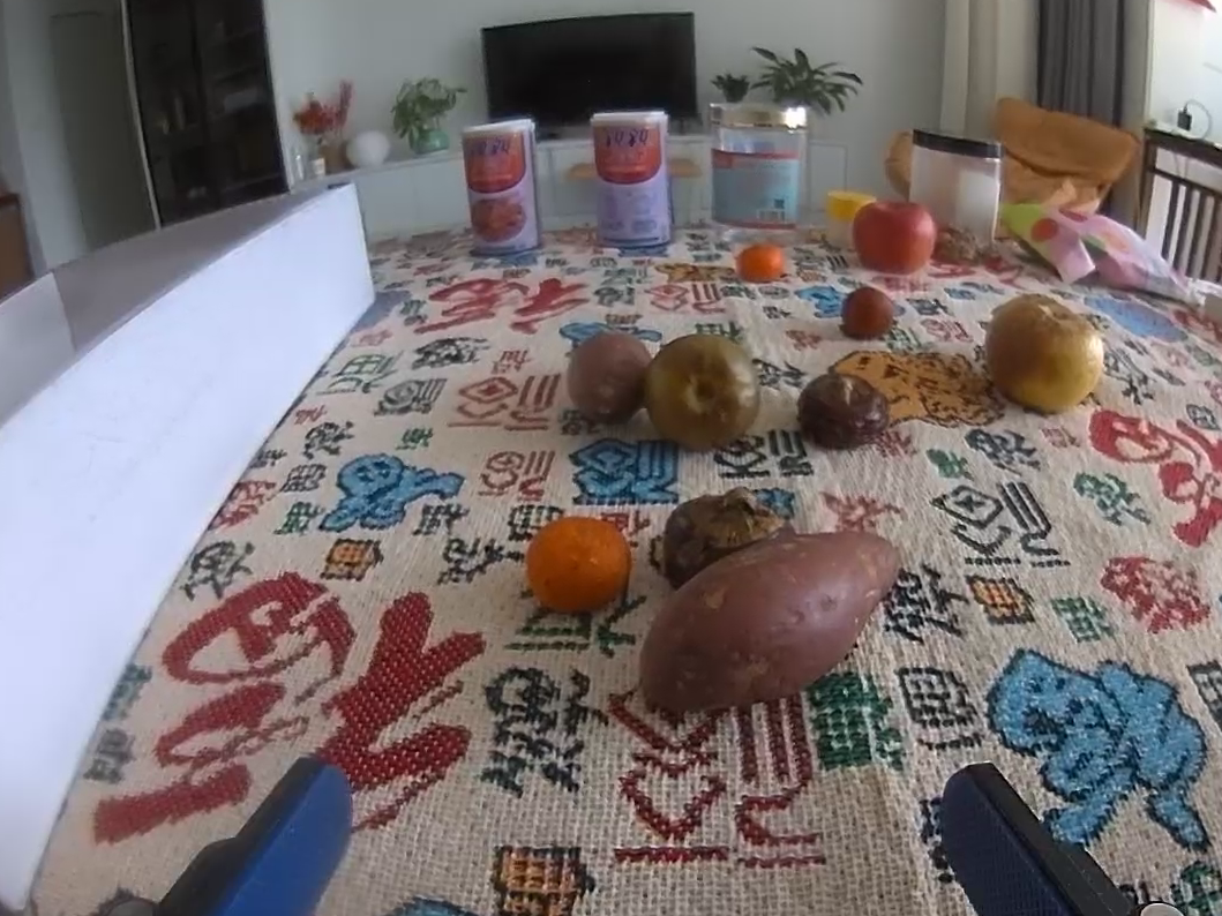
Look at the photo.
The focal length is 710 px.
With the tangerine as the goal, is the required motion of the sweet potato to the left or to the right in the image?
left
Is the tangerine less than 0.8 inches wide? (yes/no)
no
